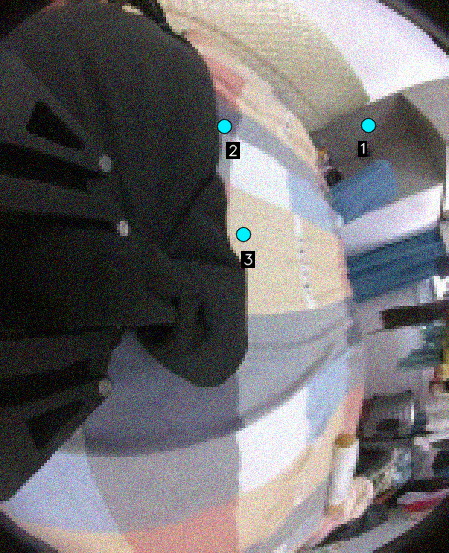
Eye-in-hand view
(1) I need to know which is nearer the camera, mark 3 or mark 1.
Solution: Mark 3
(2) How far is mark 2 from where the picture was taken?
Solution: 0.401 m
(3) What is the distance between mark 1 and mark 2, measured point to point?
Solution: 1.097 m
